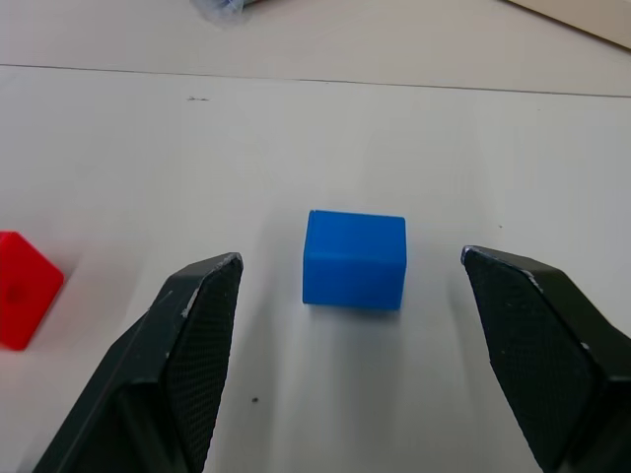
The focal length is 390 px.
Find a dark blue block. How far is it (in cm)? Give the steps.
Location: (354, 257)
Edge pixels: (303, 256), (406, 265)
Apparent size = √((406 − 303)² + (265 − 256)²) = 103 px
Real size ≈ 2.8 cm
Depth = focal length × real size / apparent size = 390 × 2.8 / 103 = 10.6 cm
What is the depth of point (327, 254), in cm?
10.7
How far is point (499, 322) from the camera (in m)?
0.083
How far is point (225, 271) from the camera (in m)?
0.085
